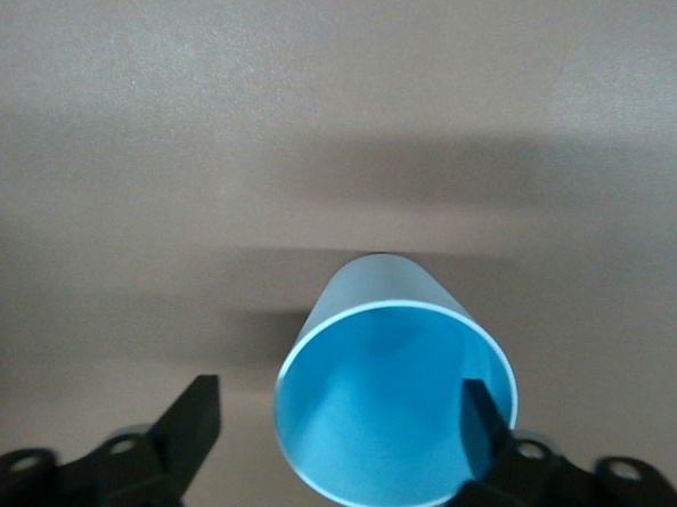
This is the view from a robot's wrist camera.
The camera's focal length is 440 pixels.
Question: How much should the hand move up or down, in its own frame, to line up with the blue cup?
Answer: down by 0.019 metres

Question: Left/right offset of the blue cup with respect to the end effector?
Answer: right by 0.012 metres

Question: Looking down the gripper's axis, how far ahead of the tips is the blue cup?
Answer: 0.015 metres

